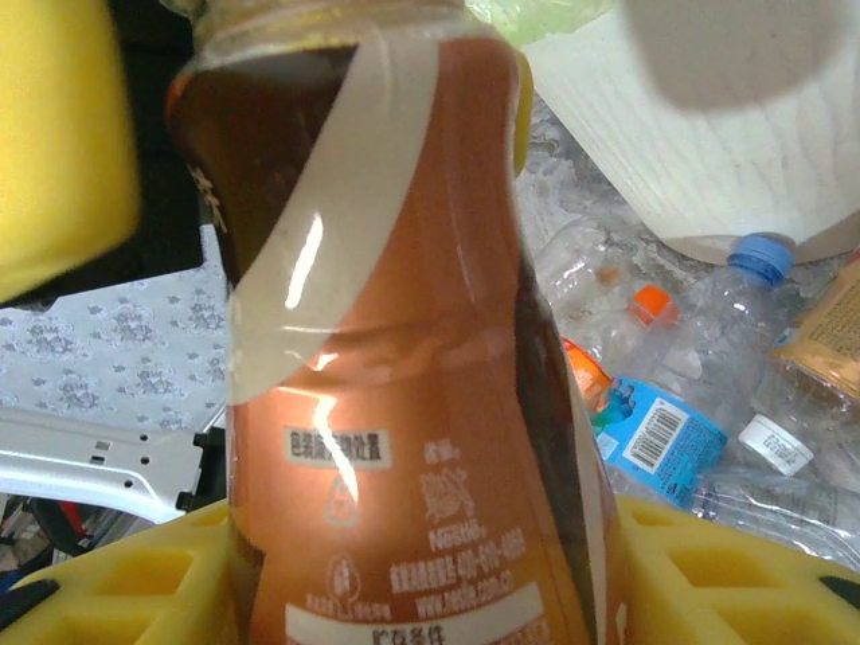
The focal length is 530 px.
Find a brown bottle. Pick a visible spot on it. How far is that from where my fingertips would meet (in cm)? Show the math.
Where the fingertips would meet: at (437, 521), depth ≈ 9.3 cm
Brown bottle: at (405, 336), depth ≈ 5.6 cm
Ahead = object depth - fingertip depth = 5.6 - 9.3 = -3.7 cm
Right of the fingertips ≈ -0.4 cm
Down from the fingertips ≈ -3.4 cm
Straight-line distance = sqrt(ahead^2 + right^2 + down^2) = sqrt((-3.7)^2 + (-0.4)^2 + (-3.4)^2) = 5.0 cm
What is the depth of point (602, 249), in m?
0.439
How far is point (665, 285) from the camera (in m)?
0.388
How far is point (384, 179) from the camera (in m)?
0.055
